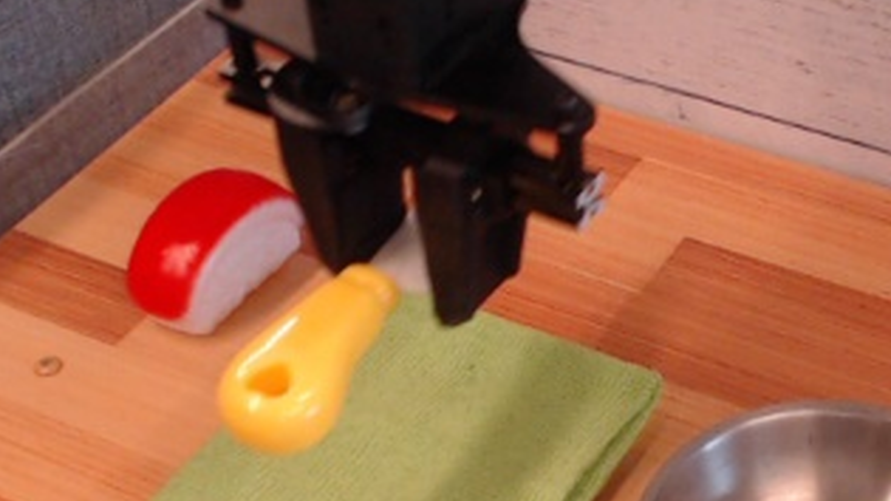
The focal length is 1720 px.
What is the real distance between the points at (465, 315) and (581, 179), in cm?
5.2
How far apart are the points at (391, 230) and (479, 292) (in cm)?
4.2
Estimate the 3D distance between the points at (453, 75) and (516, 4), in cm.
3.1
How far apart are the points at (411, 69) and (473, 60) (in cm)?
1.5
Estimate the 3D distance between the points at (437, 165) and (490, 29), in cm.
3.4
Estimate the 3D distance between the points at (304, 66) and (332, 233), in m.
0.040
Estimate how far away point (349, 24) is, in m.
0.363
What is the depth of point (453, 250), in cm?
38.8
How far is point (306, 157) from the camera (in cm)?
39.4
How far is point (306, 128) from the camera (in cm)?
38.7
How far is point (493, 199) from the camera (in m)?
0.383
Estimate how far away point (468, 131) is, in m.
0.373
